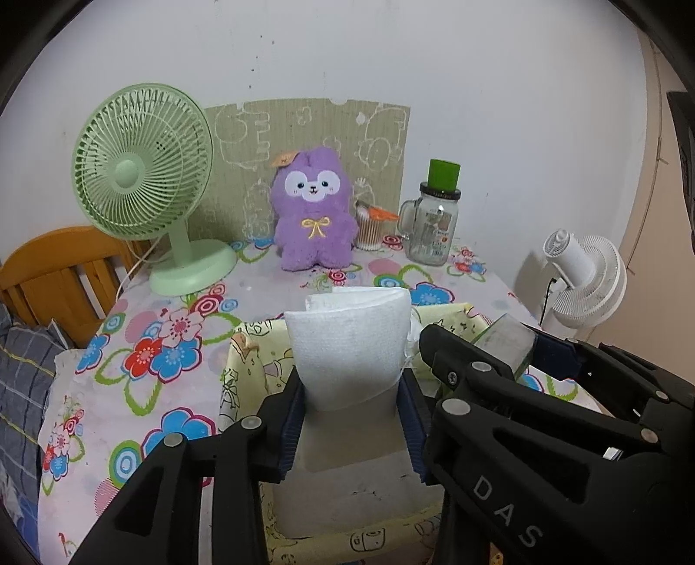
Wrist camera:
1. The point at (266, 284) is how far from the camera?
39.4 cm
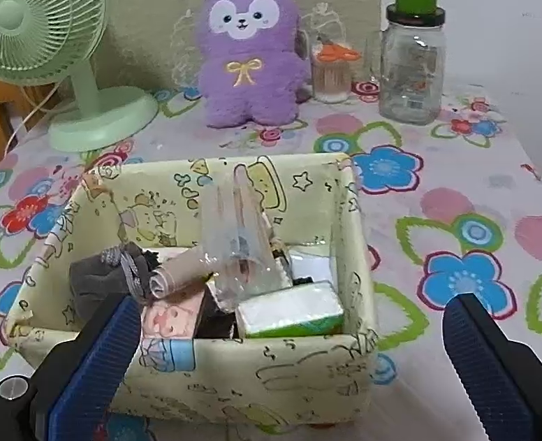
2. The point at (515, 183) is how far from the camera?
39.7 cm
